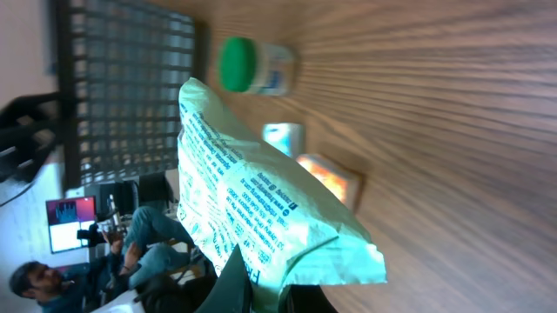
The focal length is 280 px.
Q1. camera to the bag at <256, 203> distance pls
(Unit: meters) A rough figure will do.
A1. 0.08 meters

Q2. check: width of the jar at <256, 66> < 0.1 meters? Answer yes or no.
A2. Yes

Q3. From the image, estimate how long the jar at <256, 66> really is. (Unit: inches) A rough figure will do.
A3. 4 inches

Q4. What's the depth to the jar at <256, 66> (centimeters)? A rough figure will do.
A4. 33 centimeters

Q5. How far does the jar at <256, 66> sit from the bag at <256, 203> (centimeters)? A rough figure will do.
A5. 28 centimeters

